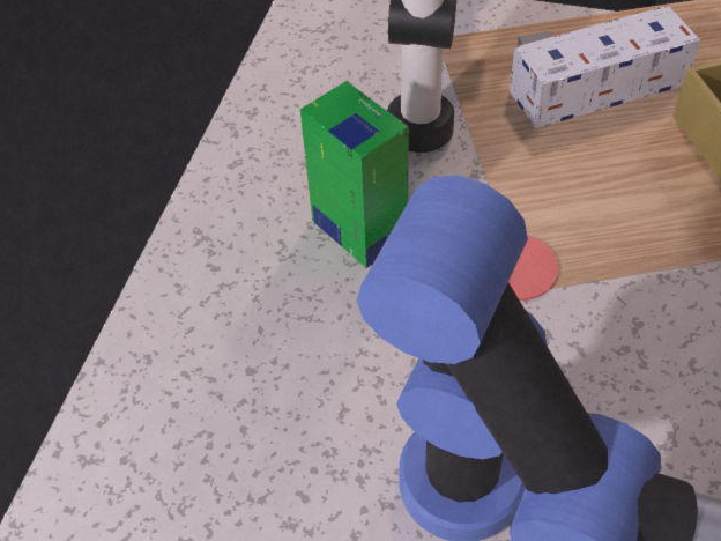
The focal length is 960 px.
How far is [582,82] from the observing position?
1.14 m

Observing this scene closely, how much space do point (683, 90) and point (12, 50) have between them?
179.0cm

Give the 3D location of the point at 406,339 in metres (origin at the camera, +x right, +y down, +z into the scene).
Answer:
(0.031, 0.047, 0.655)

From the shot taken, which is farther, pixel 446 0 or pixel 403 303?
pixel 446 0

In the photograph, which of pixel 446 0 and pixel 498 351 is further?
pixel 446 0

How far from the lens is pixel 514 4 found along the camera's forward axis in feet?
4.37

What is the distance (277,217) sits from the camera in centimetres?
110.4

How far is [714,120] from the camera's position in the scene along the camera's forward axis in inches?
43.14

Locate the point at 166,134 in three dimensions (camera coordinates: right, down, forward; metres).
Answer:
(-0.438, -0.308, 2.184)

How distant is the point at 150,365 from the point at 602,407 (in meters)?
0.45

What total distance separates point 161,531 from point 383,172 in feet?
1.31

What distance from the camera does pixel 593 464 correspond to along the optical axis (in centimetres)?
67.9

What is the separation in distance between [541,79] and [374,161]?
0.972 feet

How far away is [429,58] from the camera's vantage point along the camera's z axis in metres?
1.06

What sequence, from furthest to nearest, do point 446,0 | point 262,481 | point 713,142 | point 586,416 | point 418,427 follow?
point 713,142
point 446,0
point 262,481
point 418,427
point 586,416

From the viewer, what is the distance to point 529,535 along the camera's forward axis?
0.70 metres

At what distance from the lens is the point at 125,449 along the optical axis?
0.93m
